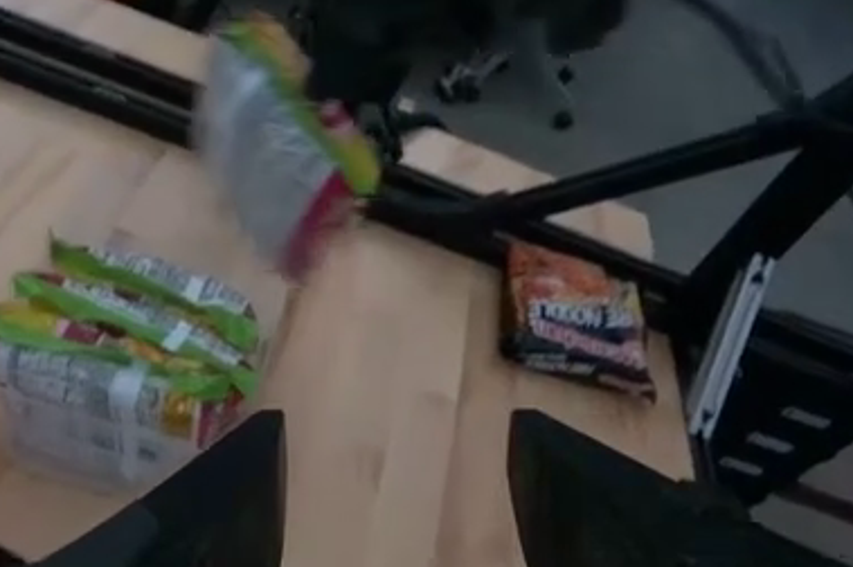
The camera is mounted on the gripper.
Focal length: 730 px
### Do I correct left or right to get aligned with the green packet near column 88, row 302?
Going by the photo, left.

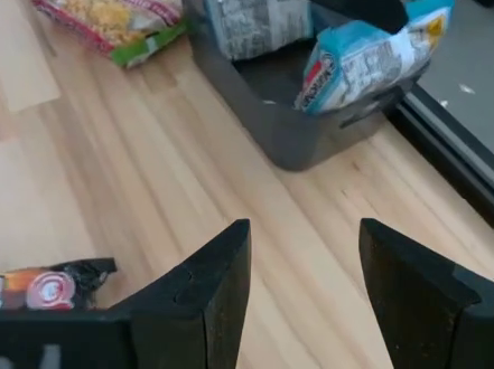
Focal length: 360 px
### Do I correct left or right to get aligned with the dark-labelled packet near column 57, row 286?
Going by the photo, left.

